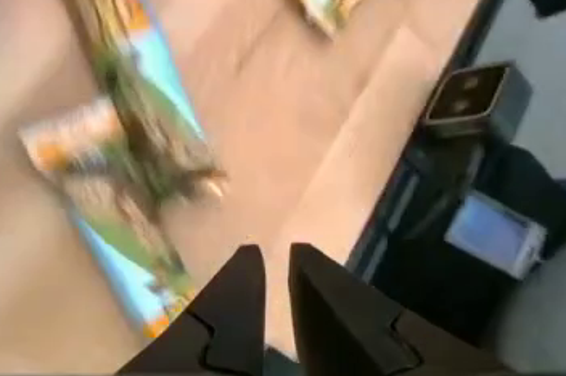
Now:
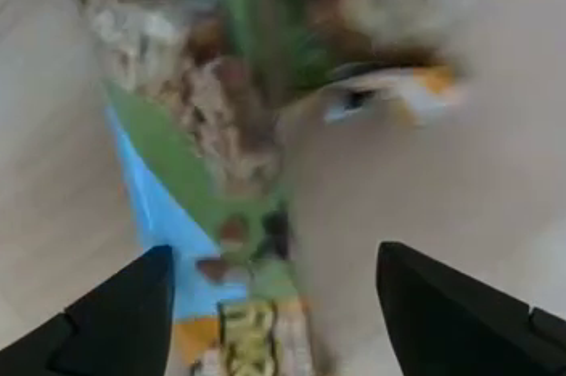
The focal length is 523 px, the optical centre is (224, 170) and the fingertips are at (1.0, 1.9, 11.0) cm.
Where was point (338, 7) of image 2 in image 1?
[172, 161]
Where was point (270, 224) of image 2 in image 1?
[173, 258]
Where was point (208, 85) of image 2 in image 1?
[127, 201]
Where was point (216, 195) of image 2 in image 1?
[147, 253]
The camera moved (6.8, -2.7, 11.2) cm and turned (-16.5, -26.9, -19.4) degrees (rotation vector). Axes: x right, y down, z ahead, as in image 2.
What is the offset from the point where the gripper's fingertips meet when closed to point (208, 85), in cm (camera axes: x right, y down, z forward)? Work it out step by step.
Same point in image 1: (127, 201)
Lens distortion: small
Corrected for the turn = (127, 201) rotated by (16.5, 26.9, 19.4) degrees = (398, 55)
Shift in x = 398 - 208 = 190 px
Pixels from centre = 398 - 224 = 174 px
Depth = (focal length × move right - pixels from centre × move ahead) / shift = (523 × 6.8 - 174 × 11.2) / 190 = (3556.4 - 1948.8) / 190 = 1607.6 / 190 = 8.5 cm
Right of the camera = (x - centre x) × depth / focal length = (208 - 224) × 8.5 / 523 = -0.3 cm
Down from the camera = (y - centre y) × depth / focal length = (85 - 170) × 8.5 / 523 = -1.4 cm
Offset = (right, down, depth) - fingertips = (-0.3, -1.4, 8.5) - (1.0, 1.9, 11.0) = (-1.3, -3.3, -2.5) cm
Between the fingers? no
